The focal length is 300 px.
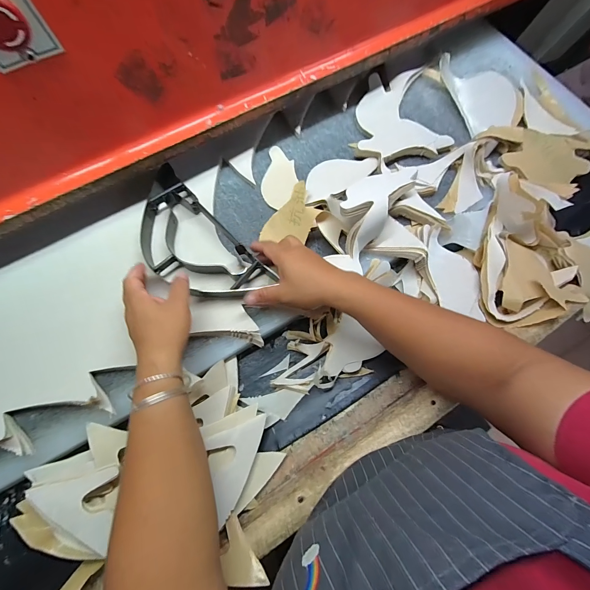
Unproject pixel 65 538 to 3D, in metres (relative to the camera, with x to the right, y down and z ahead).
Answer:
(-0.246, 0.261, 0.318)

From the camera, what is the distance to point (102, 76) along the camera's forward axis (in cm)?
32.5

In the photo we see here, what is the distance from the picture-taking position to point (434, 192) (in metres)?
0.491

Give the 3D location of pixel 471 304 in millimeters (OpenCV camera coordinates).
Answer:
(258, 14, 434)

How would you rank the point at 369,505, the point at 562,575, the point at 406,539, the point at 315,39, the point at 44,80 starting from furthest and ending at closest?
1. the point at 315,39
2. the point at 44,80
3. the point at 369,505
4. the point at 406,539
5. the point at 562,575

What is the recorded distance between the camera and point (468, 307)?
434 millimetres

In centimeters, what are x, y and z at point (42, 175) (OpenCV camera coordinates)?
(-31.9, -15.0, 37.4)

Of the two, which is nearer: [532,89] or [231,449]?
[231,449]

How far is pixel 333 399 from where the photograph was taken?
1.358 ft

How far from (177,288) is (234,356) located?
13.3 cm

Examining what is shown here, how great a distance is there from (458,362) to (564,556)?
180 millimetres

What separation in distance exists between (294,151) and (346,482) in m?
0.498

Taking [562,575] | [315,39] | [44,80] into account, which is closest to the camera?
[562,575]

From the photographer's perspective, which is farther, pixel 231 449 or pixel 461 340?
pixel 231 449

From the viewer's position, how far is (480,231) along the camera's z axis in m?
0.463

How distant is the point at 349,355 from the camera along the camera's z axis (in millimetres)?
425

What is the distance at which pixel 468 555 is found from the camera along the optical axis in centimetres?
15.8

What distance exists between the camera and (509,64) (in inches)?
22.78

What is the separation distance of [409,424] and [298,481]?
0.509 ft

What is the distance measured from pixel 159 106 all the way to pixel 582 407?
1.761 ft

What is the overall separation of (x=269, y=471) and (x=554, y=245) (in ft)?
1.734

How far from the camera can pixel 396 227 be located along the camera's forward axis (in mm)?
458

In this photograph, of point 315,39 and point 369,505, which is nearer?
point 369,505
